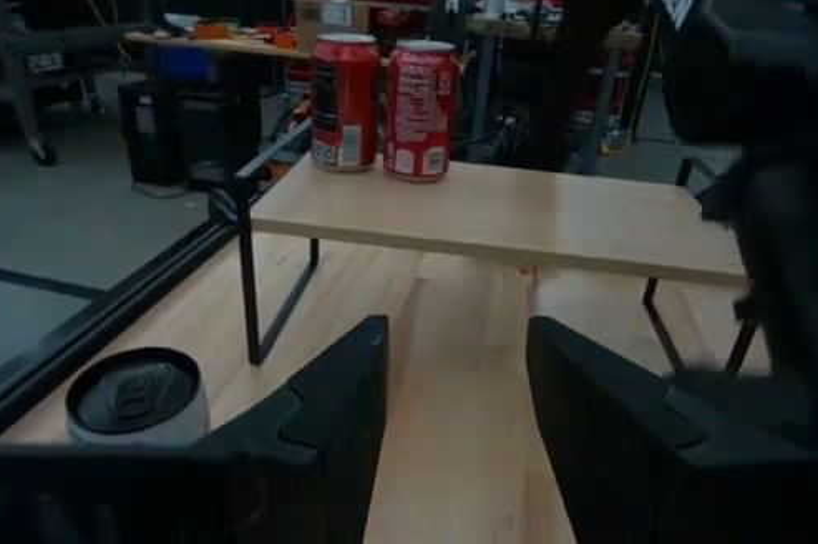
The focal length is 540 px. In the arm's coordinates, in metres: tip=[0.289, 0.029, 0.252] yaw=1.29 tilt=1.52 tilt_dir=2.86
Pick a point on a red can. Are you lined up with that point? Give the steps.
Red can: at (345, 55)
Where the gripper would land, going straight down: below the image
Gap right in the image ≈ -0.076 m
Gap up in the image ≈ 0.419 m
Image right, in the arm's axes = (cos(yaw), sin(yaw)) = (cos(1.29), sin(1.29)) = (0.277, 0.961)
Image up, in the arm's axes = (-sin(yaw), cos(yaw)) = (-0.961, 0.277)
Move = gap right × image right + gap up × image up = -0.076 × (0.277, 0.961) + 0.419 × (-0.961, 0.277) = (-0.424, 0.043) m
Target = tip + move = (0.289, 0.029) + (-0.424, 0.043) = (-0.135, 0.072) m
Distance to move = √((-0.424)² + 0.043²) = 0.426 m
Lined up (within 0.02 m)? 0.426 ≥ 0.02, so no
